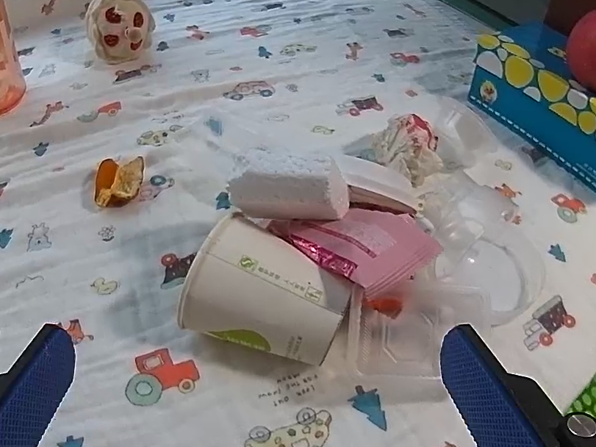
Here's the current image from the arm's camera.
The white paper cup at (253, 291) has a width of 8.4cm.
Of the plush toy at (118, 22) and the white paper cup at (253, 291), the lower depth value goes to the white paper cup.
